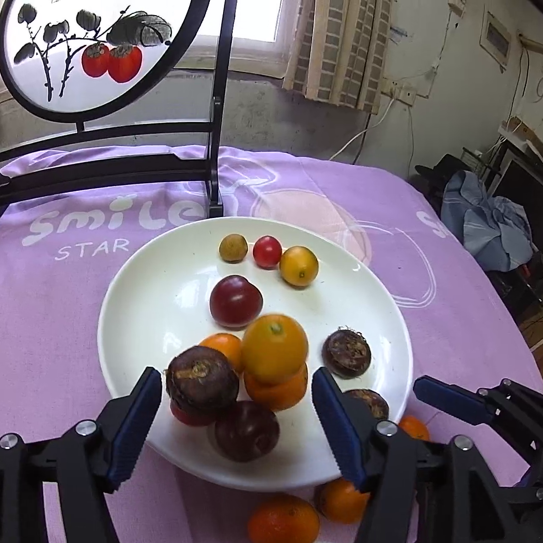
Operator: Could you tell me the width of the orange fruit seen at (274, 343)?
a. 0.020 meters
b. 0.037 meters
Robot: b
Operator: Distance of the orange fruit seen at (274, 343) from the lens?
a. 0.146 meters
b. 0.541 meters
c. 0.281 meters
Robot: a
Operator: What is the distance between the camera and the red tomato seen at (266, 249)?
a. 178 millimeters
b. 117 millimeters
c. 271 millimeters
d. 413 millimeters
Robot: c
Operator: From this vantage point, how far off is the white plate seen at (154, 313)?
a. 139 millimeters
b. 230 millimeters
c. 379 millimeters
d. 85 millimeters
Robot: b
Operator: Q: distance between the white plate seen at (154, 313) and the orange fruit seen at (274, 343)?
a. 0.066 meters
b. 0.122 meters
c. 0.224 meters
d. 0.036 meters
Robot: b
